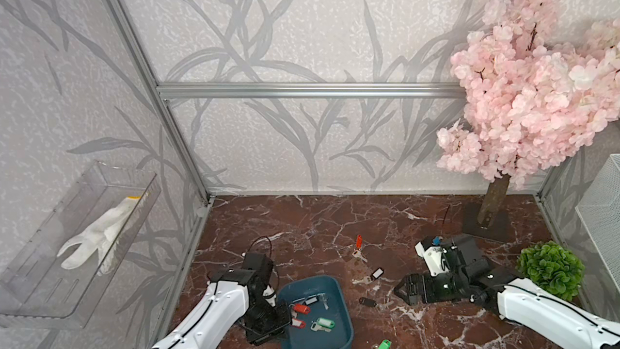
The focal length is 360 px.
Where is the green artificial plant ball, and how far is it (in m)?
(551, 265), 0.877 m
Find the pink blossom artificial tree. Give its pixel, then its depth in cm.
(536, 86), 62.9 cm
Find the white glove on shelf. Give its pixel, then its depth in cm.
(104, 236), 64.4 cm
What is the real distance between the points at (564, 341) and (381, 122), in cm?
76.4
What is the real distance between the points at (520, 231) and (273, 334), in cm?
82.0
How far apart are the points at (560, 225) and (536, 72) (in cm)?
73.5
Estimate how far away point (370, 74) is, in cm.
95.3
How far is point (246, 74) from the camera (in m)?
0.947
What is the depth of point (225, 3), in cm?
82.1
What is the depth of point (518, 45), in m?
0.821
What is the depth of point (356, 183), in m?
1.247
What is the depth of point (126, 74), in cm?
86.9
